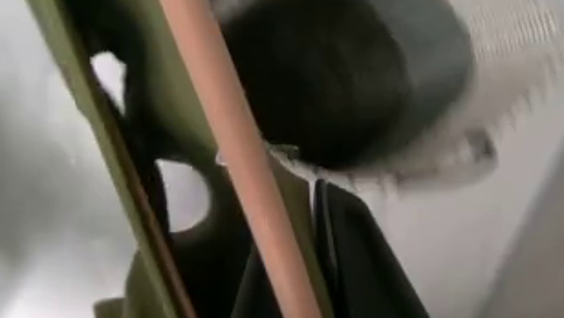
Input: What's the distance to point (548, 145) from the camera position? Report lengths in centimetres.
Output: Depth: 150.5 centimetres.
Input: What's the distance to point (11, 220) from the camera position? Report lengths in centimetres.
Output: Roughly 101.1 centimetres from the viewpoint.
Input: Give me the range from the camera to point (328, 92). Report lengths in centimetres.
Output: It's 120.1 centimetres away.
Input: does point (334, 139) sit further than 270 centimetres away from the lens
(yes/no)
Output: No.
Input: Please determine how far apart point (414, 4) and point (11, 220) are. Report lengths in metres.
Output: Somewhere around 0.767 metres.
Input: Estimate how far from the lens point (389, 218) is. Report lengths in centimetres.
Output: Approximately 130.6 centimetres.
